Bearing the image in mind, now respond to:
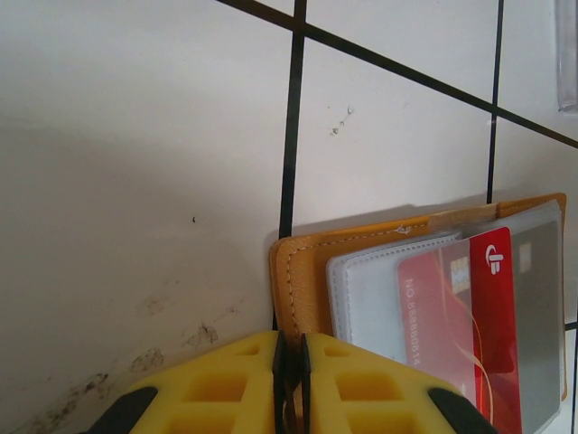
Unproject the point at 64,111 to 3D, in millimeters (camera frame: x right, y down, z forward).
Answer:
(-43, -21, 68)

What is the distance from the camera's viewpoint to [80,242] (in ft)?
0.231

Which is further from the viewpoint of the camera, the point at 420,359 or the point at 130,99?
the point at 420,359

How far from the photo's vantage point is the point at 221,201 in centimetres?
8.6

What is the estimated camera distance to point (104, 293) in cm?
7.3

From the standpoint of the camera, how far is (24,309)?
0.066m

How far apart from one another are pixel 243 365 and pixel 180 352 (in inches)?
0.74

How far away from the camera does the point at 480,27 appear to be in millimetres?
142

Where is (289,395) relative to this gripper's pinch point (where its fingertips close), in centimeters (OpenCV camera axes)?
(-0.1, 1.2, 0.0)

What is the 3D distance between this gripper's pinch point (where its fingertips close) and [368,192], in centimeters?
5.2

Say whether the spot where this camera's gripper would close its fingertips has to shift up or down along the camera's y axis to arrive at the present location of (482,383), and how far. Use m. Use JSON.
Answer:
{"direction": "down", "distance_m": 0.023}

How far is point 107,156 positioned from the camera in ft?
0.238

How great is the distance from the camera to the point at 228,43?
8.6cm

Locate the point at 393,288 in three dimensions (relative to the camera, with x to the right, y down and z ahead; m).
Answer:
(0.030, 0.020, 0.101)

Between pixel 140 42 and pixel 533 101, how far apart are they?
17.5 centimetres

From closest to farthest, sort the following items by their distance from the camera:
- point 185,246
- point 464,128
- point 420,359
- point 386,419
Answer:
point 386,419, point 185,246, point 420,359, point 464,128

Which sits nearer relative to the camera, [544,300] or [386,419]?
[386,419]

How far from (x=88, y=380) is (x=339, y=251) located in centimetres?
6.6

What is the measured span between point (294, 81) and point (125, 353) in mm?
78

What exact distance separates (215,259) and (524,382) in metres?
0.133

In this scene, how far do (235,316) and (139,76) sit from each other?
0.194 feet

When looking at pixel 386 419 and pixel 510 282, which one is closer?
pixel 386 419

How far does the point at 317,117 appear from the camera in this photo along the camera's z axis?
10.0 cm

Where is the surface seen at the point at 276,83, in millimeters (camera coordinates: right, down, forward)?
(-3, -35, 93)

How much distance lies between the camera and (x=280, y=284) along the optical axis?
0.091 metres

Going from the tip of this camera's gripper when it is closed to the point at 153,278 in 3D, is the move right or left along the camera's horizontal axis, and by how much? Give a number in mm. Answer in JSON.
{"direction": "left", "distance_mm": 31}

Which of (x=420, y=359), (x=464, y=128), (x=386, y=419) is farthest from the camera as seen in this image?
(x=464, y=128)
